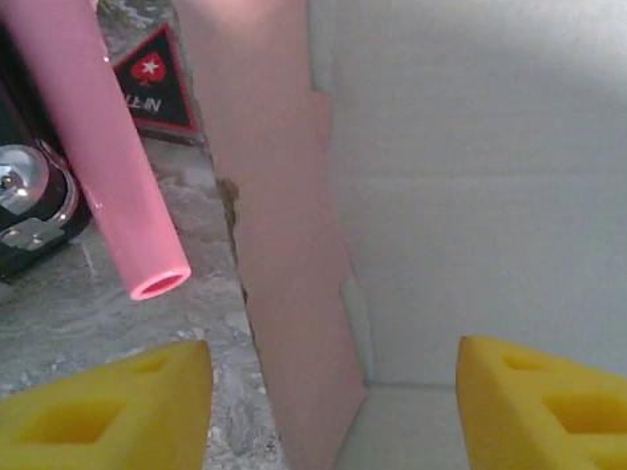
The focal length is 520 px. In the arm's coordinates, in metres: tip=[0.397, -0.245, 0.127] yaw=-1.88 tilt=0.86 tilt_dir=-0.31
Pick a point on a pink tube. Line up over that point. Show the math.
Pink tube: pixel (47, 11)
Spot straight below the gripper: (329, 385)
Offset right in the image ≈ -0.110 m
Offset up in the image ≈ 0.132 m
Image right, in the arm's axes = (cos(yaw), sin(yaw)) = (cos(-1.88), sin(-1.88)) = (-0.304, -0.953)
Image up, in the arm's axes = (-sin(yaw), cos(yaw)) = (0.953, -0.304)
Move = offset right * image right + offset up * image up = -0.110 * (-0.304, -0.953) + 0.132 * (0.953, -0.304) = (0.159, 0.065) m
Goal = tip + move = (0.397, -0.245) + (0.159, 0.065) = (0.556, -0.180) m
Length of the move = sqrt(0.159^2 + 0.065^2) = 0.172 m
Lined up already (within 0.02 m)? 0.172 >= 0.02, so no
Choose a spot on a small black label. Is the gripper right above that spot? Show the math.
Small black label: pixel (150, 77)
Spot straight below the gripper: (329, 385)
Offset right in the image ≈ -0.078 m
Offset up in the image ≈ 0.124 m
Image right, in the arm's axes = (cos(yaw), sin(yaw)) = (cos(-1.88), sin(-1.88)) = (-0.304, -0.953)
Image up, in the arm's axes = (-sin(yaw), cos(yaw)) = (0.953, -0.304)
Move = offset right * image right + offset up * image up = -0.078 * (-0.304, -0.953) + 0.124 * (0.953, -0.304) = (0.142, 0.037) m
Goal = tip + move = (0.397, -0.245) + (0.142, 0.037) = (0.539, -0.208) m
Length of the move = sqrt(0.142^2 + 0.037^2) = 0.147 m
Lined up (within 0.02 m)? 0.147 >= 0.02, so no
